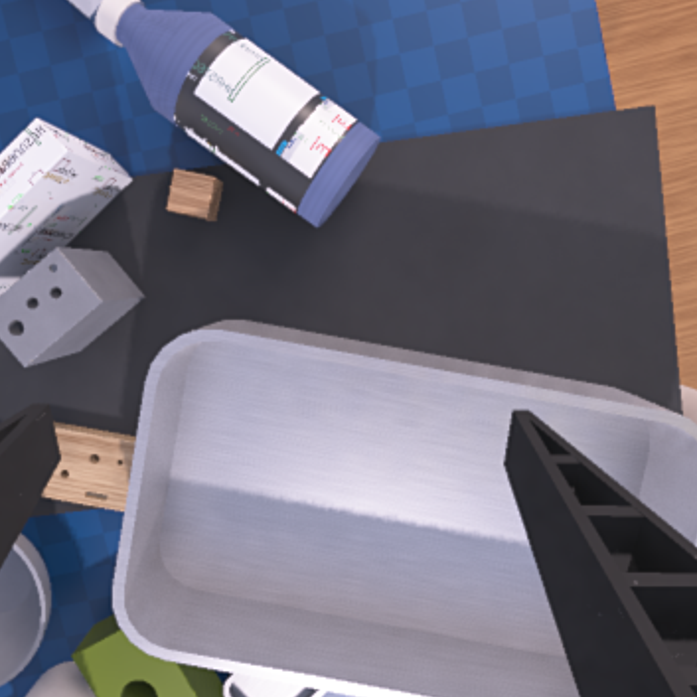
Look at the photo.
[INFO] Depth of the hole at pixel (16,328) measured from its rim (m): 0.011
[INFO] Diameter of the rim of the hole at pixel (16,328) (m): 0.009
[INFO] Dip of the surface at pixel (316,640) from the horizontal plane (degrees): 90
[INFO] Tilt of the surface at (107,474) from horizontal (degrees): 1
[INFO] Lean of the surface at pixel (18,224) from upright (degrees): 0
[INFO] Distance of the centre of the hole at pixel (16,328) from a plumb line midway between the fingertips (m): 0.177
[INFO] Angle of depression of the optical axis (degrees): 83
